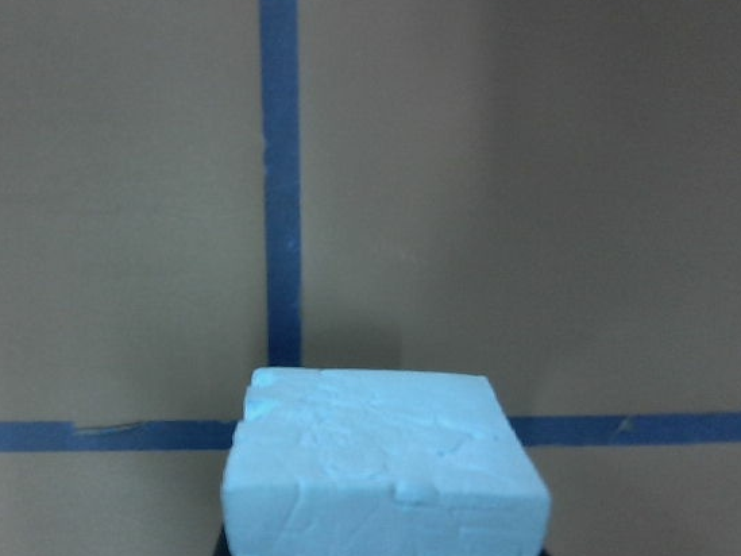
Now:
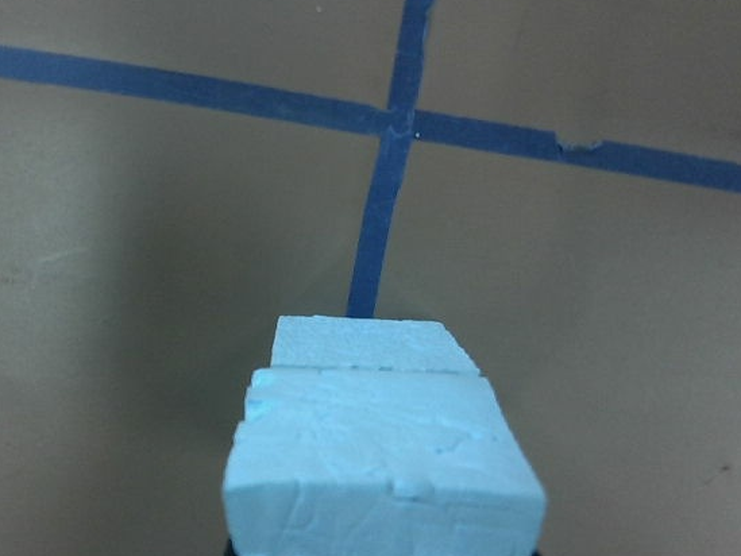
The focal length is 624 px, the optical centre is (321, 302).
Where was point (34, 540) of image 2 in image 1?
out of view
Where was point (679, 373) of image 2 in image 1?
out of view
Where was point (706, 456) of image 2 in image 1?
out of view
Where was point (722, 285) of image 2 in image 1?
out of view
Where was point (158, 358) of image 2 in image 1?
out of view
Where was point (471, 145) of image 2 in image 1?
out of view
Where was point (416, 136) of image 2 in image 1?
out of view
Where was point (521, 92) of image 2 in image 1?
out of view
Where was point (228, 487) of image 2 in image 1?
moved
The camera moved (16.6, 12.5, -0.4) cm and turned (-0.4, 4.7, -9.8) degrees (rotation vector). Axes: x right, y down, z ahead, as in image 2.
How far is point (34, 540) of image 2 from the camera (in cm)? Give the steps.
Match in image 1: out of view, so can't triangulate
Depth by eye ~ 24.1 cm
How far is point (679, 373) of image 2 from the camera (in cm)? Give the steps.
Match in image 1: out of view, so can't triangulate
Depth by eye ~ 23.3 cm
